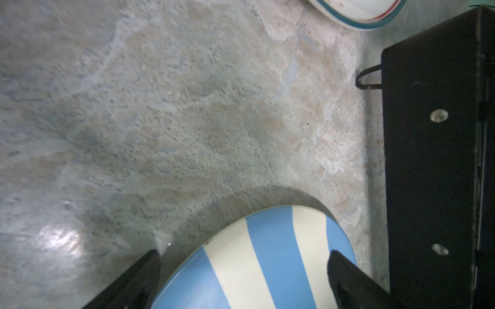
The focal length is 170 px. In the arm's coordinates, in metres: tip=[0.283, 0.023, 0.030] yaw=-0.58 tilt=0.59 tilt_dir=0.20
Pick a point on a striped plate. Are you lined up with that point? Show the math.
Striped plate: pixel (260, 265)
Going straight down, the gripper lands at: (231, 243)
Offset right in the image ≈ 0.022 m
Offset up in the image ≈ -0.019 m
Image right, in the arm's axes = (cos(yaw), sin(yaw)) = (cos(-0.58), sin(-0.58)) = (0.836, -0.548)
Image up, in the arm's axes = (-sin(yaw), cos(yaw)) = (0.548, 0.836)
Move = offset right × image right + offset up × image up = 0.022 × (0.836, -0.548) + (-0.019) × (0.548, 0.836) = (0.008, -0.028) m
Goal = tip + move = (0.283, 0.023) + (0.008, -0.028) = (0.291, -0.005) m
Distance to move = √(0.008² + (-0.028)²) = 0.029 m
Lined up (within 0.02 m)? 0.029 ≥ 0.02, so no
